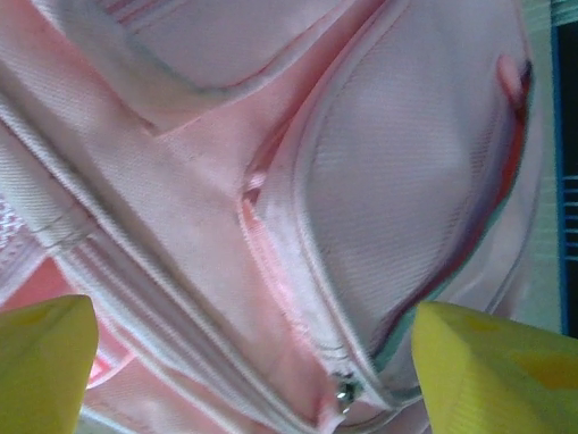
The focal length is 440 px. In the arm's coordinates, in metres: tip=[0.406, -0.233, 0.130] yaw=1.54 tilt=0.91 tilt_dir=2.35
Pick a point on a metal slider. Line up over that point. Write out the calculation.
Metal slider: at (344, 390)
Going straight down, the gripper lands at: (213, 312)
Offset right in the picture ≈ 0.064 m
Offset up in the picture ≈ -0.035 m
Picture right, in the arm's axes = (cos(yaw), sin(yaw)) = (cos(1.54), sin(1.54)) = (0.031, 1.000)
Picture up, in the arm's axes = (-sin(yaw), cos(yaw)) = (-1.000, 0.031)
Move = offset right * picture right + offset up * picture up = 0.064 * (0.031, 1.000) + (-0.035) * (-1.000, 0.031) = (0.037, 0.063) m
Target = tip + move = (0.406, -0.233) + (0.037, 0.063) = (0.443, -0.170) m
Length of the move = sqrt(0.037^2 + 0.063^2) = 0.073 m
Already lined up (within 0.02 m)? 0.073 >= 0.02, so no
